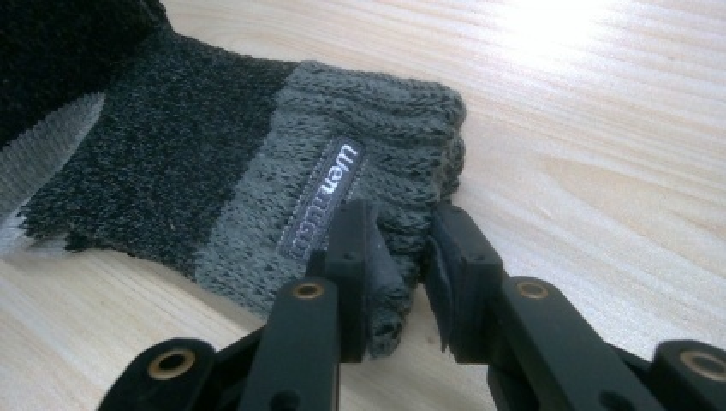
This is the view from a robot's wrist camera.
Query: If I'm looking through this camera, how far away is pixel (52, 84)?
Result: Roughly 6.0 inches from the viewpoint.
Query: Does the label @ (321, 201) lie farther from the camera than pixel (702, 182)?
Result: no
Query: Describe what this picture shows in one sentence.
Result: A black gripper is closing around the edge of a grey and black knitted item lying on a light wood-grain surface.
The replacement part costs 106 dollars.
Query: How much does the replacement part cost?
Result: 106 dollars
Query: Between the label @ (321, 201) and pixel (214, 283), what's the distance?
Result: Somewhere around 1.4 inches.
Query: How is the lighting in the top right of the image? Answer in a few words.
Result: Bright, with a glare spot
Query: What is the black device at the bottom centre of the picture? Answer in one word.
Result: Gripper
